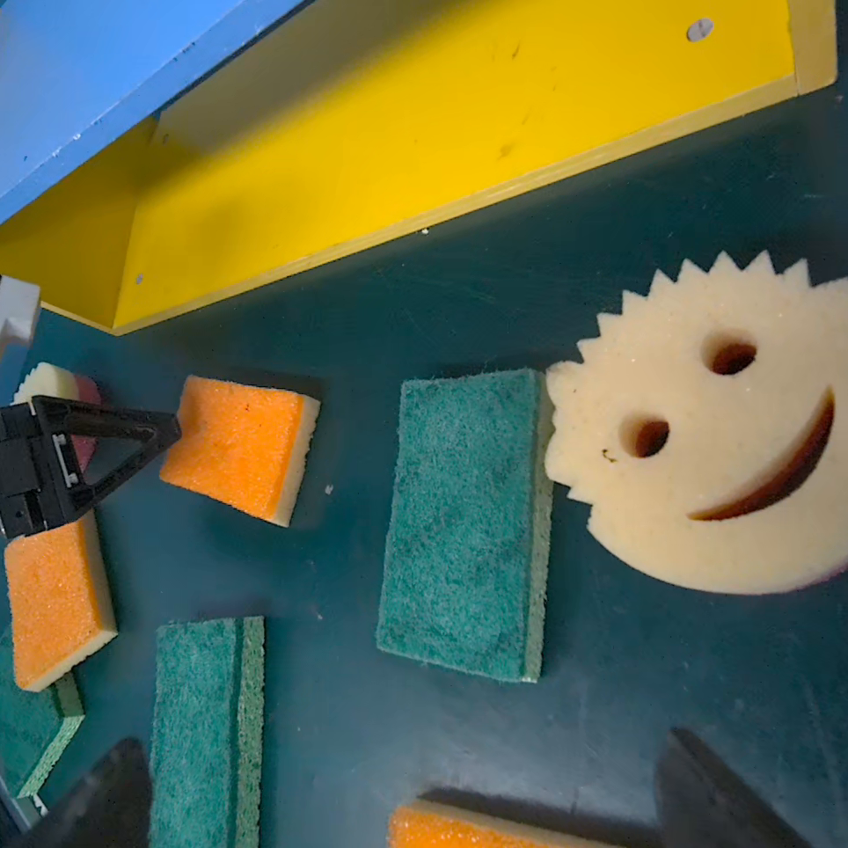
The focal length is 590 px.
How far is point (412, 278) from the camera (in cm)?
32.4
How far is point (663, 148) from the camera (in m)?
0.255
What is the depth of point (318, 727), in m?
0.292
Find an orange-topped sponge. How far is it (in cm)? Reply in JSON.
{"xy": [241, 449], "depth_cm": 34.8}
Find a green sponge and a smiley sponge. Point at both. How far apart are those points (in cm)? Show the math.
Green sponge: at (470, 497), depth ~ 24.7 cm
Smiley sponge: at (740, 405), depth ~ 17.9 cm
Gap in the image plane ~ 8.0 cm
Depth gap = 24.7 - 17.9 = 6.8 cm
Total distance = sqrt(gap in the image plane**2 + depth gap**2) = sqrt(8.0**2 + 6.8**2) = 10.5 cm
